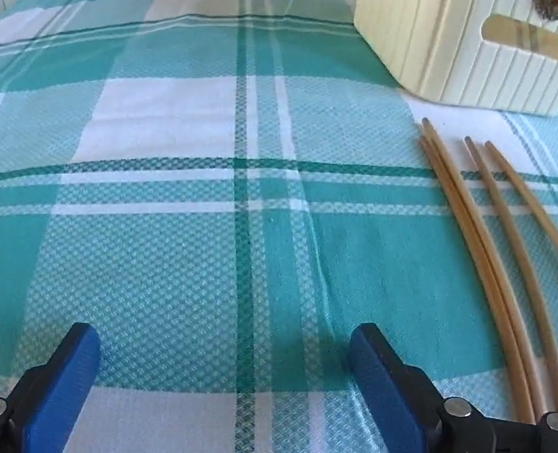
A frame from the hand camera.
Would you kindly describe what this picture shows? Two dark gripper fingertips are seen over a teal-and-white checked cloth, with several thin brown sticks on the right and part of a ribbed cream-coloured container at the top right.
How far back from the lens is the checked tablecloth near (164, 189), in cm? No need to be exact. roughly 15 cm
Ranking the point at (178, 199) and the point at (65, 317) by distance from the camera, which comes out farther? the point at (178, 199)
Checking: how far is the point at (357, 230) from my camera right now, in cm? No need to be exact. roughly 15 cm
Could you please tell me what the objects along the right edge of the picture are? Thin brown sticks
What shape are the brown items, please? Long, thin and straight
